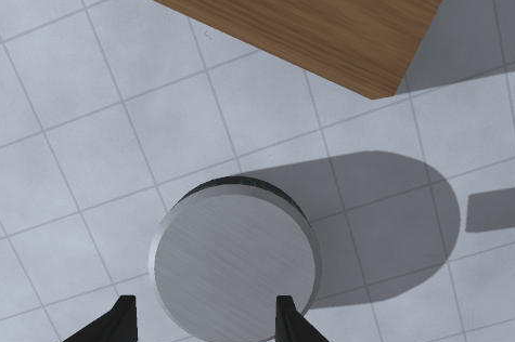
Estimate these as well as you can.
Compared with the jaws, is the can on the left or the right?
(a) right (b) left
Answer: a
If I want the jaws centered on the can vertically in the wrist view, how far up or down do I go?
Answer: Up by 13 mm.
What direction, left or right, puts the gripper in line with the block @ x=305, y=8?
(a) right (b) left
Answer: a
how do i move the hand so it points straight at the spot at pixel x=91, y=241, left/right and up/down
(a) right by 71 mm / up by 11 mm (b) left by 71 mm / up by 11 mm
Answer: b
